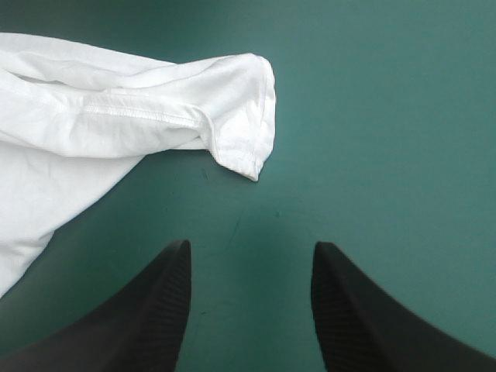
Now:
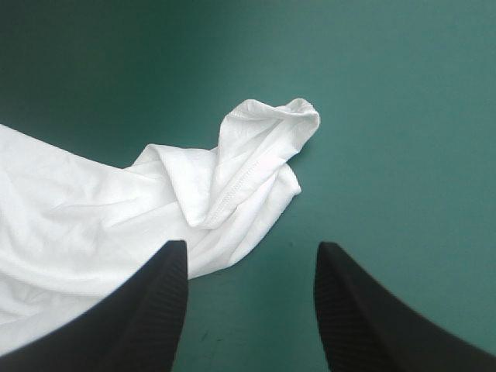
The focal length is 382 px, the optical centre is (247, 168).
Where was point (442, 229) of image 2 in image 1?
[431, 198]
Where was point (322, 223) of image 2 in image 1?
[309, 194]
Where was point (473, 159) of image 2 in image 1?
[463, 126]
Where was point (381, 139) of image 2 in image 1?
[370, 107]
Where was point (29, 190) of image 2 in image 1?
out of view
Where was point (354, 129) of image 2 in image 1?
[342, 96]
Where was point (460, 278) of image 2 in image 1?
[450, 247]
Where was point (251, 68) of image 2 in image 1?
[234, 33]
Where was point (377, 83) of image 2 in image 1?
[366, 48]
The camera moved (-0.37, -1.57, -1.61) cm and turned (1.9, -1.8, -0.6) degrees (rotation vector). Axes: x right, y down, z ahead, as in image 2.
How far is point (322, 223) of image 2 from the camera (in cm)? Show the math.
Match in image 1: (309, 194)
Lens distortion: small
Without the rotation = (309, 194) rotated by (-1.9, 1.8, 0.6) degrees = (321, 208)
Shift in y = 208 - 223 = -15 px
Pixels from centre = 208 - 168 = 40 px
Depth = (focal length * move down - pixels from centre * move ahead) / shift = (382 * (-1.57) - 40 * (-1.61)) / (-15) = (-599.74 - (-64.4)) / (-15) = -535.34 / (-15) = 35.7 cm
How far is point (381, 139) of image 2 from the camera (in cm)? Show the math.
Match in image 1: (370, 107)
Lens distortion: small
Without the rotation = (370, 107) rotated by (-1.9, 1.8, 0.6) degrees = (383, 121)
Shift in y = 121 - 139 = -18 px
Pixels from centre = 121 - 168 = -47 px
Depth = (focal length * move down - pixels from centre * move ahead) / shift = (382 * (-1.57) - (-47) * (-1.61)) / (-18) = (-599.74 - 75.67) / (-18) = -675.41 / (-18) = 37.5 cm
